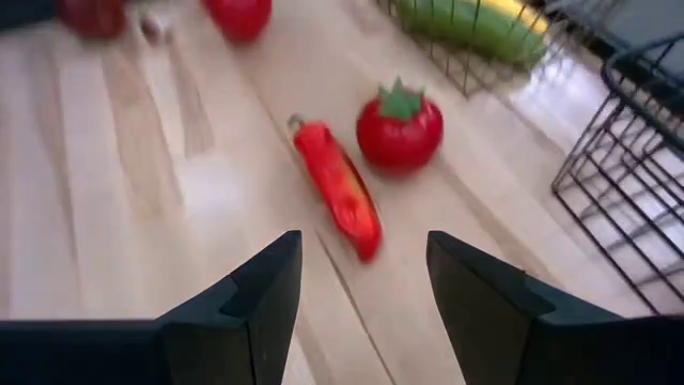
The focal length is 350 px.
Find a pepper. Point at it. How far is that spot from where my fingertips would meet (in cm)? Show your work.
Where the fingertips would meet: at (373, 248), depth ≈ 10.9 cm
Pepper: at (340, 193), depth ≈ 25.7 cm
Forward = object depth − fingertip depth = 25.7 − 10.9 = 14.8 cm
Right of the fingertips ≈ -1.0 cm
Down from the fingertips ≈ -1.6 cm
Total distance = √(forward² + right² + down²) = √(14.8² + (-1.0)² + (-1.6)²) = 14.9 cm
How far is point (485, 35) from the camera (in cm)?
35.0
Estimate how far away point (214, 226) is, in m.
0.28
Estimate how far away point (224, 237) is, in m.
0.28
